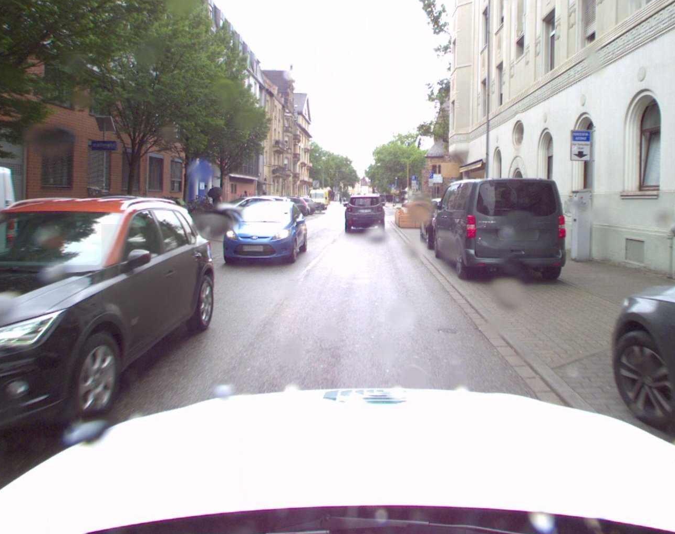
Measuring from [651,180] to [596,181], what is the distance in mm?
1639

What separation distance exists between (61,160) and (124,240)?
92.2 ft

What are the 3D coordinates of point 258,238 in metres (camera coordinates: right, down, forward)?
(-1.81, -0.69, 11.72)

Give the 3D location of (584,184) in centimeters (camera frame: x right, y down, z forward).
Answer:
(688, -228, 1379)

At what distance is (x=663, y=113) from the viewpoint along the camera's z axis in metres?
9.38

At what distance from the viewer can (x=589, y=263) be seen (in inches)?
457

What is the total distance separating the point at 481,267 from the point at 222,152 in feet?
96.1

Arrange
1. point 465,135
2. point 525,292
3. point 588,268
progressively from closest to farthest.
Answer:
point 525,292, point 588,268, point 465,135

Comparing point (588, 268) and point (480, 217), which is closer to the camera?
point (480, 217)

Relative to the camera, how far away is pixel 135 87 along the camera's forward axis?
20524 millimetres

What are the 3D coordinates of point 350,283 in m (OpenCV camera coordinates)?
(0.22, 0.25, 9.13)

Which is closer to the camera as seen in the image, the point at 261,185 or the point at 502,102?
the point at 502,102

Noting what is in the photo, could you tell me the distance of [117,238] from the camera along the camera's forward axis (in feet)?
16.0

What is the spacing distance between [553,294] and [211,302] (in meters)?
5.04

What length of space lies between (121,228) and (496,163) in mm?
20923

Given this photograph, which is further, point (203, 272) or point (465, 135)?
point (465, 135)

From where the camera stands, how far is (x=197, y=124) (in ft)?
77.3

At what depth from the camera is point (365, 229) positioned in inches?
977

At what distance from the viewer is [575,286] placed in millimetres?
8641

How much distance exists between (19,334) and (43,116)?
12687 millimetres

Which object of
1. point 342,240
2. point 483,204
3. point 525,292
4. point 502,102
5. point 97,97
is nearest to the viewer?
point 525,292

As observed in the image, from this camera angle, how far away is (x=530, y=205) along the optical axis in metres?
8.84

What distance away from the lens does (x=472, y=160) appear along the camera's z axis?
2723cm
